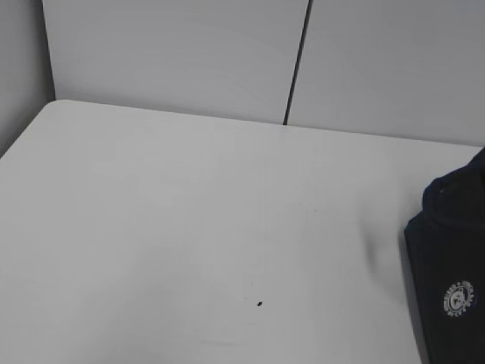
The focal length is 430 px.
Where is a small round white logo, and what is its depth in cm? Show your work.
Location: (456, 299)
Edge pixels: (448, 288), (467, 307)
Apparent size = √((467 − 448)² + (307 − 288)²) = 27 px
True size ≈ 2.2 cm
Distance = focal length × true size / apparent size = 430 × 2.2 / 27 = 35.0 cm
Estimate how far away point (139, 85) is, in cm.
57.4
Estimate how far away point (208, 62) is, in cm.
54.5
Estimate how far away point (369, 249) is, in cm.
42.8
